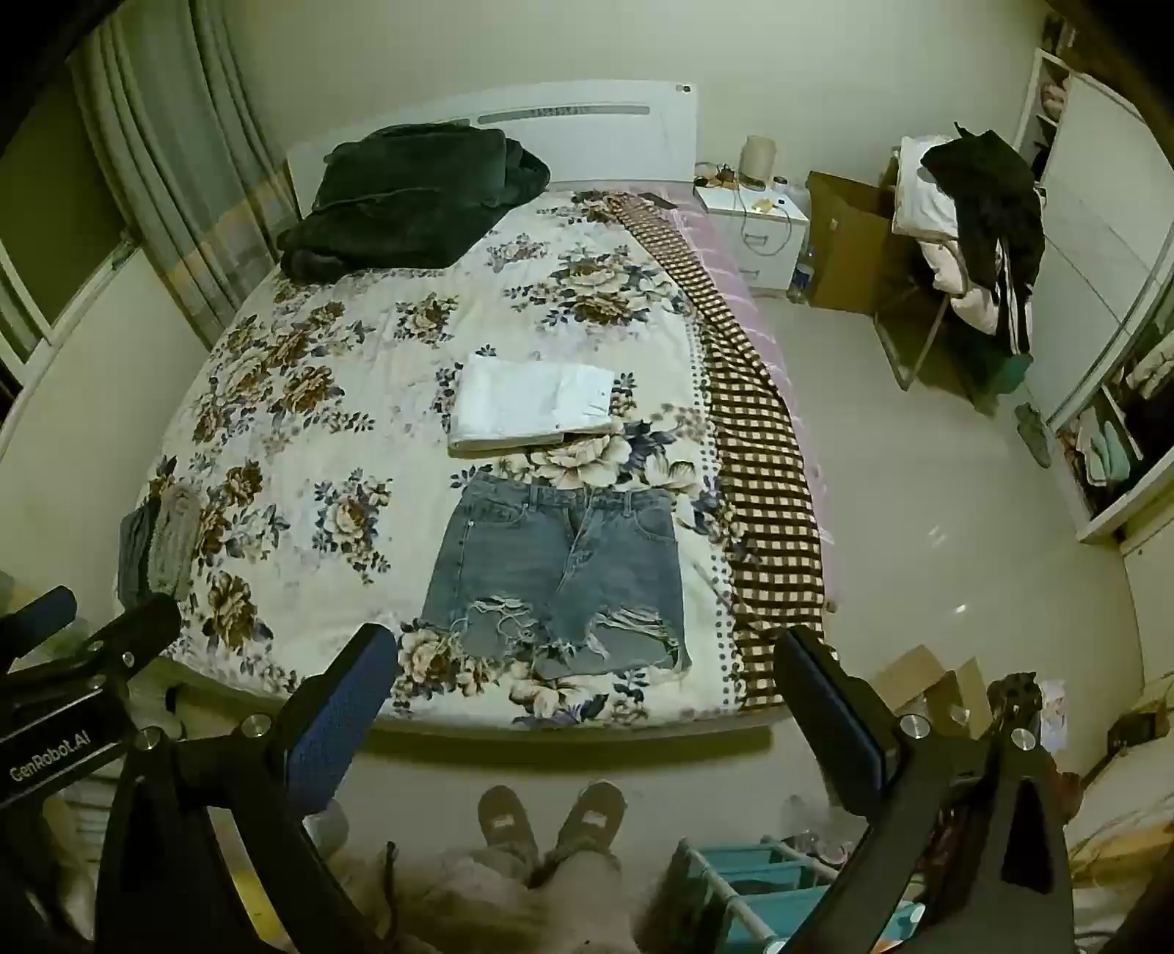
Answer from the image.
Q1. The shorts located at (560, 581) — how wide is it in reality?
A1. Around 45.4 cm, I'd say.

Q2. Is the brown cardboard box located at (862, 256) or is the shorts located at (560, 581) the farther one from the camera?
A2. The brown cardboard box is farther.

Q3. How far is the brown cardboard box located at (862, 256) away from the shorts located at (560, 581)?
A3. Roughly 204.6 cm.

